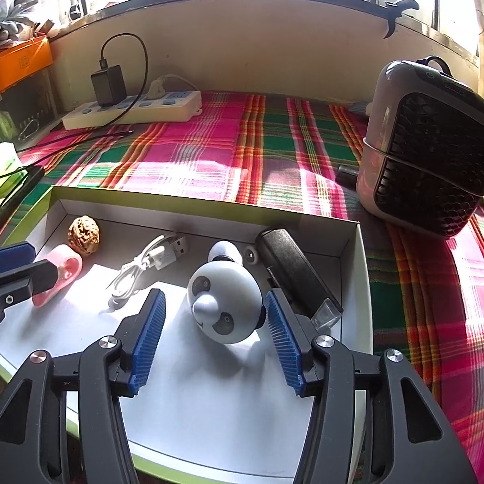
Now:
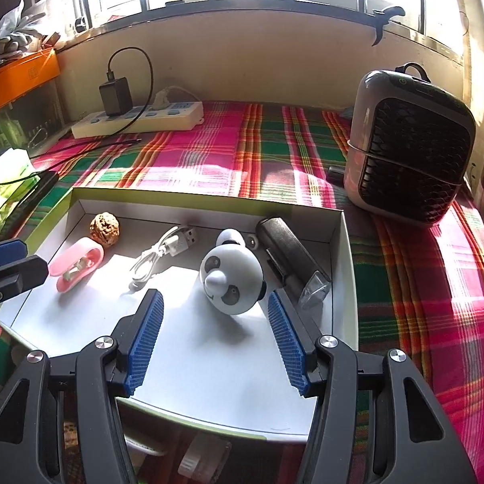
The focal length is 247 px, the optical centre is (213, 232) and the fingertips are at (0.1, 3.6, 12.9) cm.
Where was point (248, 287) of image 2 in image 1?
[244, 314]
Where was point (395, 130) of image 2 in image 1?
[419, 130]
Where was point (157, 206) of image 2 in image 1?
[144, 209]
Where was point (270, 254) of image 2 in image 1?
[271, 273]
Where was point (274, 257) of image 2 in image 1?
[275, 277]
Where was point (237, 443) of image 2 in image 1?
out of view
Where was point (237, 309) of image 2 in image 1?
[231, 339]
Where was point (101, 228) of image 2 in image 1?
[79, 235]
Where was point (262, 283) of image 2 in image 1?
[261, 309]
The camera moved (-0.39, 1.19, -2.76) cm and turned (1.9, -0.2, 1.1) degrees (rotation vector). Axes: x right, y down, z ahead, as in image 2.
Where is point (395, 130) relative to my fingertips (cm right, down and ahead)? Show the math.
Match in image 1: (419, 130)
Lens distortion: too large to triangulate
Estimated depth ≈ 13.7 cm
Right of the camera ≈ 13.8 cm
Down from the camera ≈ -7.7 cm
From the fingertips = (right, down, depth) - fingertips = (13.8, -7.7, 13.7) - (0.1, 3.6, 12.9) = (13.7, -11.3, 0.8) cm
Would the fingertips close on that exact spot? no
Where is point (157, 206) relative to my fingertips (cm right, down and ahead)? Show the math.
Match in image 1: (144, 209)
Lens distortion: too large to triangulate
Estimated depth ≈ 20.0 cm
Right of the camera = (x - centre x) * depth / focal length = (157 - 213) * 20.0 / 247 = -4.5 cm
Down from the camera = (y - centre y) * depth / focal length = (206 - 232) * 20.0 / 247 = -2.1 cm
From the fingertips = (right, down, depth) - fingertips = (-4.5, -2.1, 20.0) - (0.1, 3.6, 12.9) = (-4.6, -5.7, 7.1) cm
Would the fingertips close on that exact spot? no
